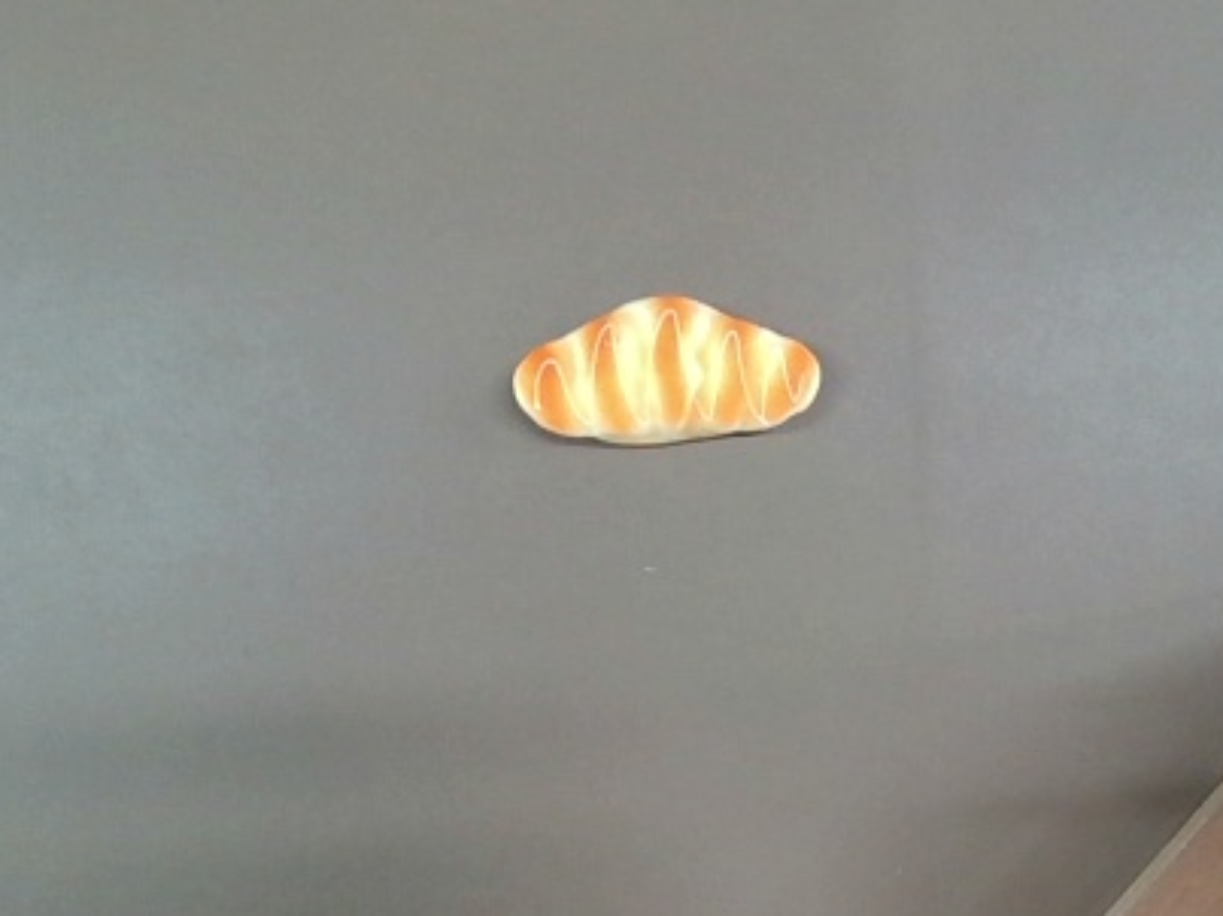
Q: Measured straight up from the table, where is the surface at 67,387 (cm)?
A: 0.0
